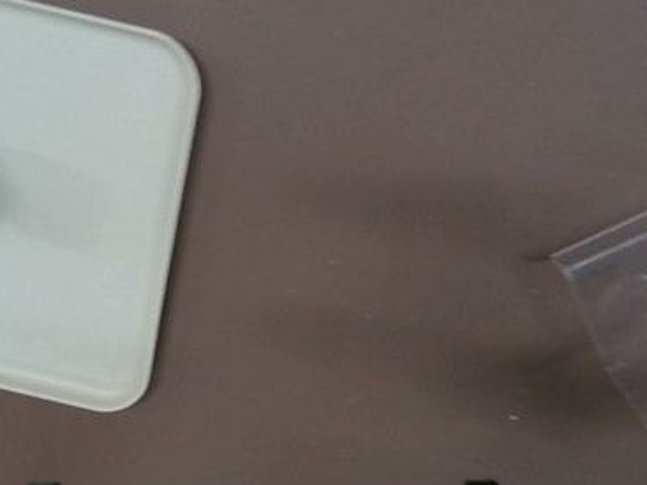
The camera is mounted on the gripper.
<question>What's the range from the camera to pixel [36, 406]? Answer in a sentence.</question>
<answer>Seen from the camera, pixel [36, 406] lies at a depth of 49.7 cm.</answer>
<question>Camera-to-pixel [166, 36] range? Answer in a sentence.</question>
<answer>The camera is separated from pixel [166, 36] by 41.4 cm.</answer>
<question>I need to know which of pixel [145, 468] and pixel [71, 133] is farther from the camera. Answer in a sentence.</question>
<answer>Depth comparison of pixel [145, 468] and pixel [71, 133]: the farther is pixel [145, 468].</answer>
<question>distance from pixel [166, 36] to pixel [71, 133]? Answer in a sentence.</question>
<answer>The straight-line distance between pixel [166, 36] and pixel [71, 133] is 8.9 cm.</answer>
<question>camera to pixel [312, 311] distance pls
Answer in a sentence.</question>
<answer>The distance between the lens and pixel [312, 311] is 46.8 cm.</answer>
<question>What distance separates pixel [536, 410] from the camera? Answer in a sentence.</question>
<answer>Along the camera's viewing axis, pixel [536, 410] is 48.4 cm out.</answer>
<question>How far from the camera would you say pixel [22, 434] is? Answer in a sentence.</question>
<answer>Along the camera's viewing axis, pixel [22, 434] is 50.4 cm out.</answer>
